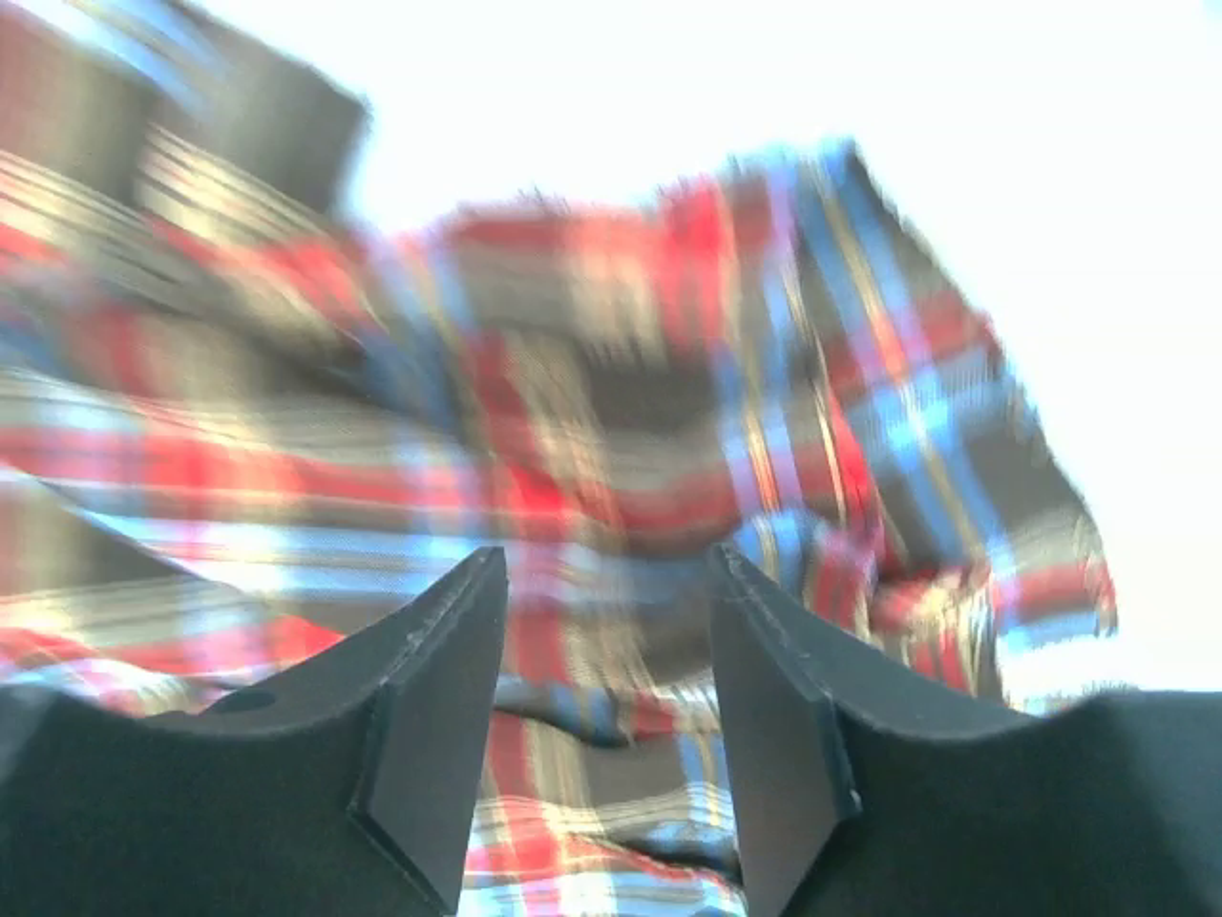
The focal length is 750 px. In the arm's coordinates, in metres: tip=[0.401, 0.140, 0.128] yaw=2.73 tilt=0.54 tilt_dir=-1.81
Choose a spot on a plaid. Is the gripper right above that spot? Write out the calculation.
Plaid: pixel (575, 383)
Going straight down, the gripper lands at: (643, 412)
Gap right in the picture ≈ -0.023 m
Gap up in the picture ≈ 0.010 m
Picture right, in the arm's axes = (cos(yaw), sin(yaw)) = (cos(2.73), sin(2.73)) = (-0.916, 0.400)
Picture up, in the arm's axes = (-sin(yaw), cos(yaw)) = (-0.400, -0.916)
Move = gap right × picture right + gap up × picture up = -0.023 × (-0.916, 0.400) + 0.010 × (-0.400, -0.916) = (0.017, -0.018) m
Target = tip + move = (0.401, 0.140) + (0.017, -0.018) = (0.418, 0.122) m
Distance to move = √(0.017² + (-0.018)²) = 0.025 m
Lined up (within 0.02 m)? 0.025 ≥ 0.02, so no
